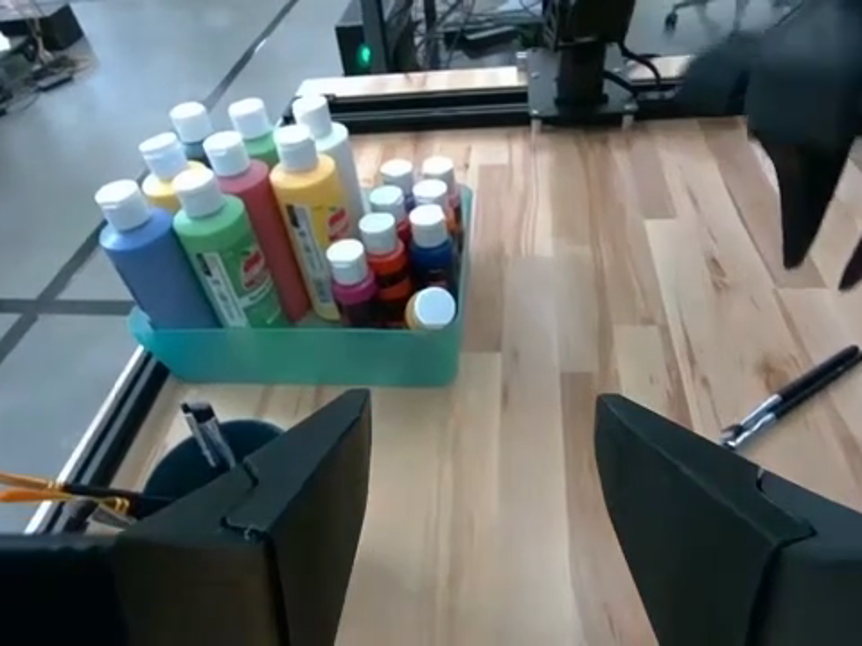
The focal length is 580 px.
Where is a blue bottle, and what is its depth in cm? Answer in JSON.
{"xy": [137, 235], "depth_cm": 38.3}
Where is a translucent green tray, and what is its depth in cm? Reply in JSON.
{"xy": [316, 352], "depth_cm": 42.5}
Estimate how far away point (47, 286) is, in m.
1.99
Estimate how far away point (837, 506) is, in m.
0.07
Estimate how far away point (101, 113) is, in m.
2.98
